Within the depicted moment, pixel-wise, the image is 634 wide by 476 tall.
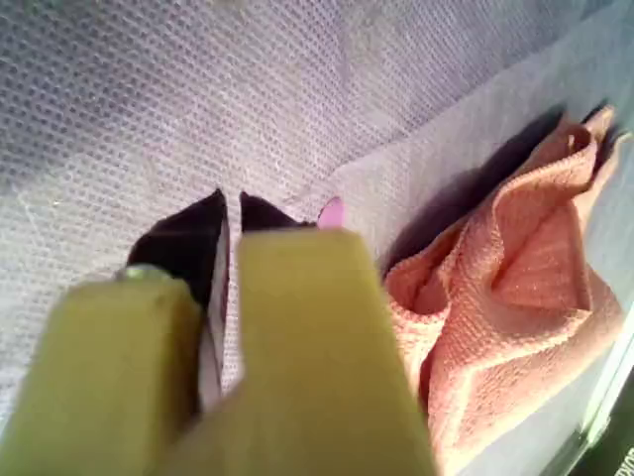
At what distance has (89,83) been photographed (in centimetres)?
8.1

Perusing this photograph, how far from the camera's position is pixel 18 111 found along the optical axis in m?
0.077

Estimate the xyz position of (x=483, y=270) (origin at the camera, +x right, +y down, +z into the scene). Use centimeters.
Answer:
(5.7, 0.8, 15.9)

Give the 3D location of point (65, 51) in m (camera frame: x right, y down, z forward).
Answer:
(-0.034, -0.029, 0.077)

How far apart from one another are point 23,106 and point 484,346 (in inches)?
5.23

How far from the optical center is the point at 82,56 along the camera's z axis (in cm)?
7.9

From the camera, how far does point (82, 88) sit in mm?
81

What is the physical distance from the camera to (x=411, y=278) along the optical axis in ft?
0.548

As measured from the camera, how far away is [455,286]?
159 mm

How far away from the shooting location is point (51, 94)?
0.079m

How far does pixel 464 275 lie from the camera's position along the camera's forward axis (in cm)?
15.9

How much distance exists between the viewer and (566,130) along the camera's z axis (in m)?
0.199

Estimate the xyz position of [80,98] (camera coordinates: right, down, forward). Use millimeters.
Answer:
(-34, -23, 82)
